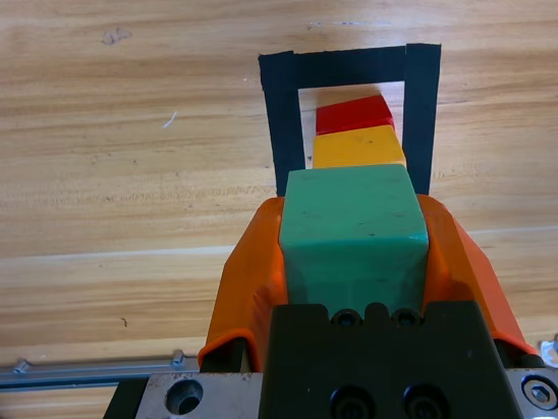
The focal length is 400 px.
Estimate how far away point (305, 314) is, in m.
0.08
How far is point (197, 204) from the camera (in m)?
0.27
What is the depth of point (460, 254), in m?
0.10
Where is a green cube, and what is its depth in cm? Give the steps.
Position in the image: (353, 233)
Opposite edges: (280, 246), (426, 236)
Size in the image = sqrt((426 - 280)**2 + (246 - 236)**2) = 146 px
Actual size ~ 3.9 cm
Depth = focal length * actual size / size in the image = 400 * 3.9 / 146 = 10.7 cm
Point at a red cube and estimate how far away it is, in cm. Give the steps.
Position in the image: (368, 111)
Opposite edges: (316, 117), (390, 111)
Size in the image = sqrt((390 - 316)**2 + (117 - 111)**2) = 74 px
Actual size ~ 4.2 cm
Depth = focal length * actual size / size in the image = 400 * 4.2 / 74 = 22.7 cm
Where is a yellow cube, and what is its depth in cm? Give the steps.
Position in the image: (368, 145)
Opposite edges: (314, 147), (400, 145)
Size in the image = sqrt((400 - 314)**2 + (147 - 145)**2) = 86 px
Actual size ~ 4.1 cm
Depth = focal length * actual size / size in the image = 400 * 4.1 / 86 = 19.1 cm
